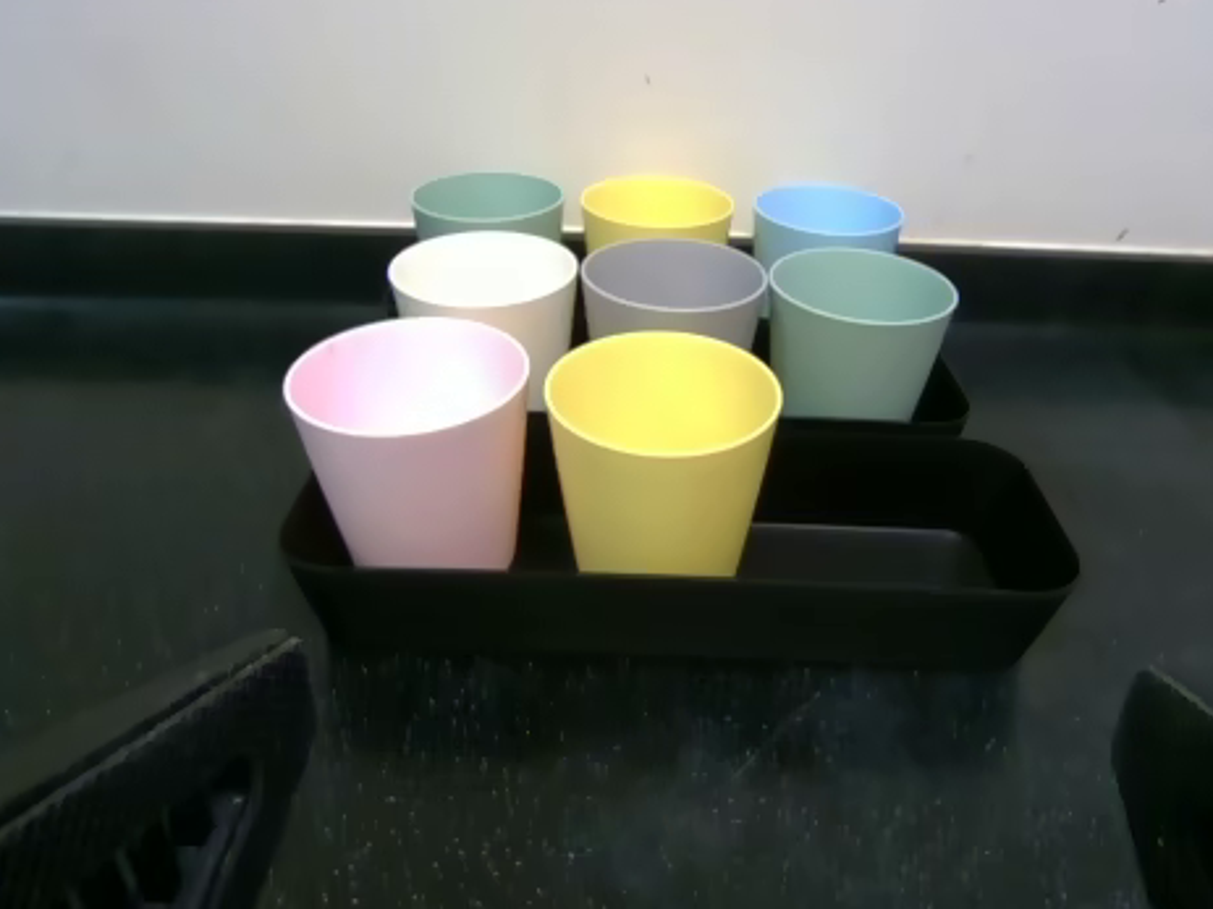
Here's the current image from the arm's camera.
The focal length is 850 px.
Q: The pink cup near [407, 386] is not as close as the yellow cup near [664, 399] to which side edge of the photo, left or right?
A) left
B) right
A: B
Q: Which way should the black tray near [907, 564] slide to reach the nearer side edge of the photo, left or right?
A) right
B) left
A: A
Q: To make space for a caption beside the pink cup near [407, 386], away from the yellow cup near [664, 399], should the image be padded on the right or left edge?
A) left
B) right
A: A
